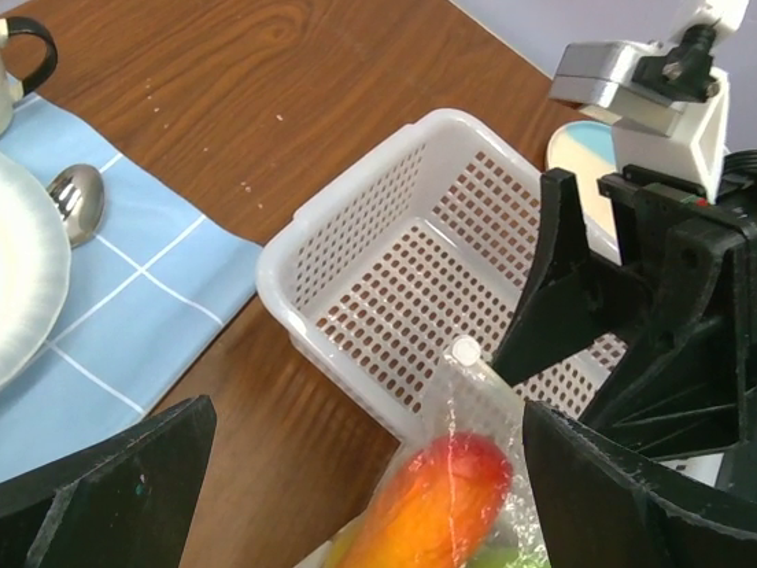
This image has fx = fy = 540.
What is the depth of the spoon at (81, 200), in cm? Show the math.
Real size ~ 4.9 cm
Edges: (67, 168), (95, 231)
Apparent size = sqrt((95 - 67)**2 + (231 - 168)**2) = 69 px
Distance = focal length * real size / apparent size = 540 * 4.9 / 69 = 38.3 cm
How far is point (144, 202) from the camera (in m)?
0.423
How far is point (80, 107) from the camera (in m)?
0.440
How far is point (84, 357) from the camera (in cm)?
36.1
